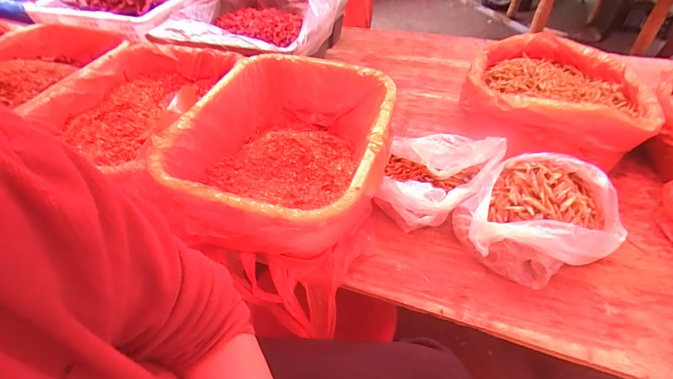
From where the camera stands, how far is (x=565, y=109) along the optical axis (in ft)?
1.920

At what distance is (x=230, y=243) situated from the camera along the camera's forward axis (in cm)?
51.0

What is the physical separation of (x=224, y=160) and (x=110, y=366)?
1.527 feet

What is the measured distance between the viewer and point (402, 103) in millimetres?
844

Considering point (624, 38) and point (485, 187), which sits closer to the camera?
point (485, 187)

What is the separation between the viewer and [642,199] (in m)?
0.619

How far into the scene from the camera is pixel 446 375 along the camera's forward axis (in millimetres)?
396

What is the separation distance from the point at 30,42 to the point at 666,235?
4.573 ft

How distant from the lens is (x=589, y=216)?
0.545 metres

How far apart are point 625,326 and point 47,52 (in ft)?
4.239

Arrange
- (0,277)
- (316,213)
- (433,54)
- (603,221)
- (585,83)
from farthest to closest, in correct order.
1. (433,54)
2. (585,83)
3. (603,221)
4. (316,213)
5. (0,277)

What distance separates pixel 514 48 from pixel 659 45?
1.707 m

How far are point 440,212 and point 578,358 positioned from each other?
0.802ft

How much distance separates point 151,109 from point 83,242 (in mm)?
636

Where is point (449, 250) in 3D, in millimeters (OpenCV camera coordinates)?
(172, 92, 554)

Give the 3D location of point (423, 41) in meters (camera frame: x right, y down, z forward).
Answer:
(0.262, -0.444, 1.097)

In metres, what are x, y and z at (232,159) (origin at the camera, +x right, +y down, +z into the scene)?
(-0.188, -0.054, 0.661)

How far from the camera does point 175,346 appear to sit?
0.325 metres

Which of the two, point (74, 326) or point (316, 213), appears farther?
point (316, 213)

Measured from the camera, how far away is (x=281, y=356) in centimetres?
42.5

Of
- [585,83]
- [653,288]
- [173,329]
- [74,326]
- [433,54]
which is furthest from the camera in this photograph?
[433,54]

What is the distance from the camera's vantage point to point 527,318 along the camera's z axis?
477 mm
